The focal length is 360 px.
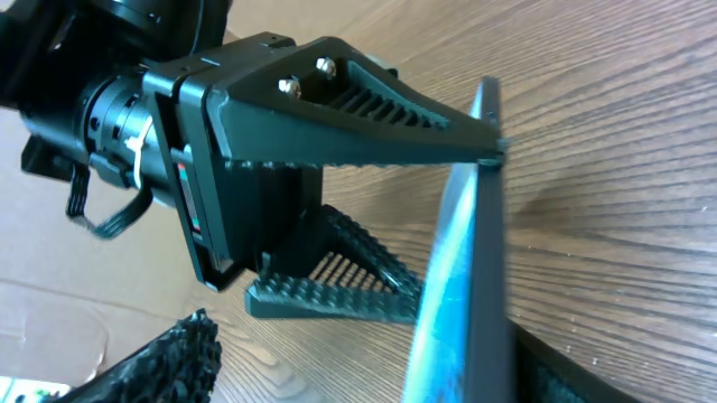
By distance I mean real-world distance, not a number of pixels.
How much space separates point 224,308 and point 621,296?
556 millimetres

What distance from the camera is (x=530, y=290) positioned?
217mm

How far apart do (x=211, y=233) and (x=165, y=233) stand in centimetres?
72.5

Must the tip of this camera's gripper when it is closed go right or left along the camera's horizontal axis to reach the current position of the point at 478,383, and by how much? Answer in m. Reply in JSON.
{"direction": "right", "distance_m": 0.020}

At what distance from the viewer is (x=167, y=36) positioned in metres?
0.161

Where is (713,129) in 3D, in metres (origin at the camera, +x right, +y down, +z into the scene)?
(0.177, -0.035, 0.178)

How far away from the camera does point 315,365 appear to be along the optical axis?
1.146ft

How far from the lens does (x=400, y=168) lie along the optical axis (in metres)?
0.367

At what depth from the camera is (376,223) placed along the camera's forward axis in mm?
362

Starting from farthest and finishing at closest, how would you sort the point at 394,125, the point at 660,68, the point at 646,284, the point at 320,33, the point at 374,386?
the point at 320,33 → the point at 374,386 → the point at 660,68 → the point at 646,284 → the point at 394,125

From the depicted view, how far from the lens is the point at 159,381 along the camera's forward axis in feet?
0.216

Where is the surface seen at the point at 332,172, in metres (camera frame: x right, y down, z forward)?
(-0.030, -0.035, 0.482)

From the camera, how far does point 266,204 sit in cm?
15.1

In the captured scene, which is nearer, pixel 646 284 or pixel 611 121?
pixel 646 284

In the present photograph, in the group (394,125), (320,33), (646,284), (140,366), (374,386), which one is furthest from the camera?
(320,33)

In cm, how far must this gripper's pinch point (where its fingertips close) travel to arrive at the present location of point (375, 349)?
22.0

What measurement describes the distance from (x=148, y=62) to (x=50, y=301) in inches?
29.00

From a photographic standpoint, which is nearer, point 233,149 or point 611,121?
point 233,149

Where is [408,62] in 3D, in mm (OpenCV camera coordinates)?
(64, -166, 438)

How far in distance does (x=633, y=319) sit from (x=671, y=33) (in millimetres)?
168

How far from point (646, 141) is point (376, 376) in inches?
9.45

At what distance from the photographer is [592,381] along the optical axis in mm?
61

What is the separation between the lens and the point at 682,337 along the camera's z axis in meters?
0.158

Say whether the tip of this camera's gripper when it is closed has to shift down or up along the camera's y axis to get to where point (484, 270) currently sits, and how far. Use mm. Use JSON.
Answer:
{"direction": "up", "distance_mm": 20}

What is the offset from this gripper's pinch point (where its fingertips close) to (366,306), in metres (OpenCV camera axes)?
(0.005, 0.009, 0.053)

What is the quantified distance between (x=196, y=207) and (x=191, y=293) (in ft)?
2.455

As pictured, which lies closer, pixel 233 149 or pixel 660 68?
pixel 233 149
